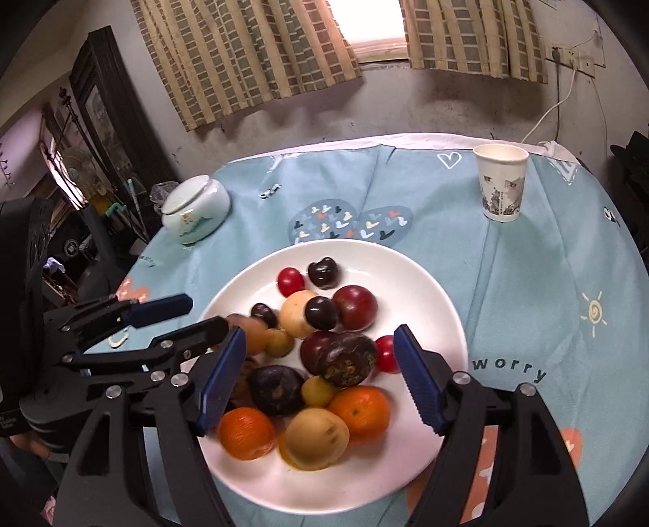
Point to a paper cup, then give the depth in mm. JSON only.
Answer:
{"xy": [502, 187], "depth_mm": 213}

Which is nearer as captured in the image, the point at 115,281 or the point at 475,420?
the point at 475,420

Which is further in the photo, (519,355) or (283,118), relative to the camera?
(283,118)

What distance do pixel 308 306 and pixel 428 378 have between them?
0.404ft

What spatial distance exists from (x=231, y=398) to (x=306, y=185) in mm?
345

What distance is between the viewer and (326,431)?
0.388 feet

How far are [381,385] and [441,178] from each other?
29.3cm

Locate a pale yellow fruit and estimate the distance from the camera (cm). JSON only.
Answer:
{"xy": [316, 444], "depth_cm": 11.4}

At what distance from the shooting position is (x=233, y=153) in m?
1.139

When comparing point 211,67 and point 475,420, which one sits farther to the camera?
point 211,67

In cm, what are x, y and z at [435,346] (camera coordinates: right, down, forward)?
(8.9, 6.4, 17.3)

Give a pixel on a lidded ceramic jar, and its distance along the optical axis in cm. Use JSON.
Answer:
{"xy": [196, 208], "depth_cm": 37.1}

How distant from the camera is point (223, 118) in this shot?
99.2 centimetres

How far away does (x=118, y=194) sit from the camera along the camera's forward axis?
136.7 cm

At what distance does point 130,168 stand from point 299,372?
1.663m

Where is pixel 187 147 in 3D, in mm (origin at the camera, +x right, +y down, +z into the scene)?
(-780, -688, 1186)

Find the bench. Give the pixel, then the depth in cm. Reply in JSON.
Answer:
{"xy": [527, 283], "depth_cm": 18.4}

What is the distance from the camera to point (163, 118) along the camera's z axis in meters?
1.055

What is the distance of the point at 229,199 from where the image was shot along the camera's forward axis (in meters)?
0.436

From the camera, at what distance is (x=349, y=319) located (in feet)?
0.647

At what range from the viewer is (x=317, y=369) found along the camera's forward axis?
0.162m
